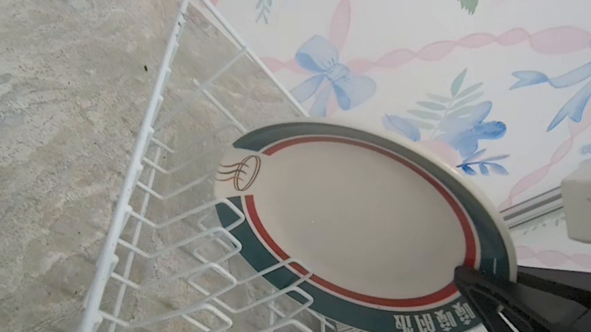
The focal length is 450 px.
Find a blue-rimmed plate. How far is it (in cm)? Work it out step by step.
Location: (349, 216)
Endpoints: (233, 147), (452, 282)
Apparent span = √((452 − 233)² + (282 − 147)²) = 257 px
True span ≈ 16.6 cm
Depth = focal length × true span ÷ apparent span = 450 × 16.6 ÷ 257 = 29.1 cm
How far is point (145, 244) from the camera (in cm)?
35.8
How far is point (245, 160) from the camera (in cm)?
30.7
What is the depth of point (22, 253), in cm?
27.9
